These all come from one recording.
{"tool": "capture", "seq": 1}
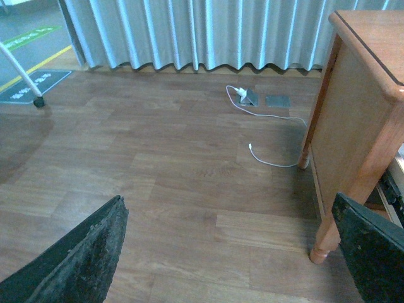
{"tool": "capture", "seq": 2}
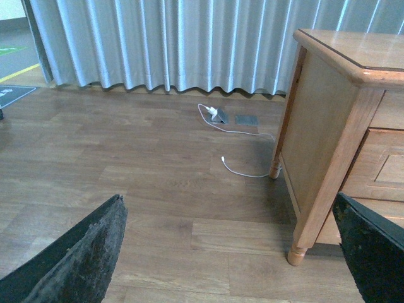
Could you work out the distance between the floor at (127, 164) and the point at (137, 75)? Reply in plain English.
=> It's about 85.8 centimeters.
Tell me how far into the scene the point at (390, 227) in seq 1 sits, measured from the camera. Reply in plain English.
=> Its depth is about 7.7 centimeters.
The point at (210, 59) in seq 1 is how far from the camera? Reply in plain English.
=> About 160.1 centimeters.
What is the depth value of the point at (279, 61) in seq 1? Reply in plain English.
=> It's about 159.5 centimeters away.
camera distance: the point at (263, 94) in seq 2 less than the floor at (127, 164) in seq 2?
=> no
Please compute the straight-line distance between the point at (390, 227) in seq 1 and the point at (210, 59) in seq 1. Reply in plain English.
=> Around 165.0 centimeters, point to point.
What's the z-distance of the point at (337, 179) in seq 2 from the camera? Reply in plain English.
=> 47.6 centimeters.
